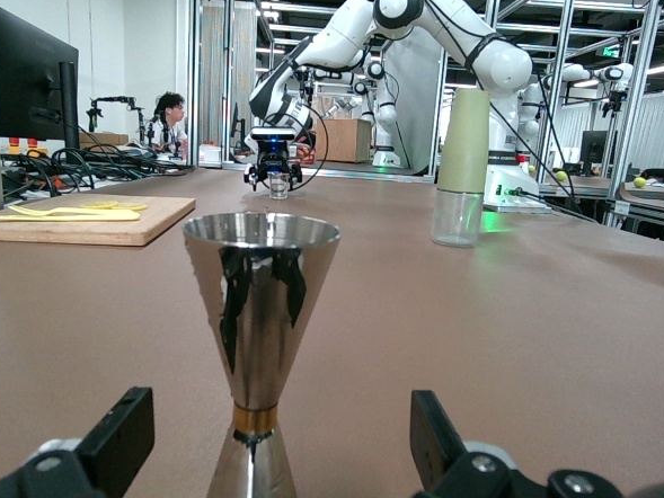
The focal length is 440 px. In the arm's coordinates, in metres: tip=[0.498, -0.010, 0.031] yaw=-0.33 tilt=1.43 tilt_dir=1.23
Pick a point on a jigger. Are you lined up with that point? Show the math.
Jigger: pixel (260, 266)
Spot straight below the gripper: (284, 397)
Gap right in the picture ~ -0.006 m
Gap up in the picture ~ -0.035 m (measured in the arm's xy plane; from this camera angle, the point appears above the landing spot)
Picture right, in the arm's axes = (cos(yaw), sin(yaw)) = (cos(-0.33), sin(-0.33)) = (0.946, -0.324)
Picture up, in the arm's axes = (-sin(yaw), cos(yaw)) = (0.324, 0.946)
Move = gap right * picture right + gap up * picture up = -0.006 * (0.946, -0.324) + (-0.035) * (0.324, 0.946) = (-0.017, -0.031) m
New position = tip + move = (0.498, -0.010) + (-0.017, -0.031) = (0.481, -0.041) m
Length of the move = sqrt((-0.017)**2 + (-0.031)**2) = 0.035 m
Lined up (within 0.02 m)? 0.035 >= 0.02, so no
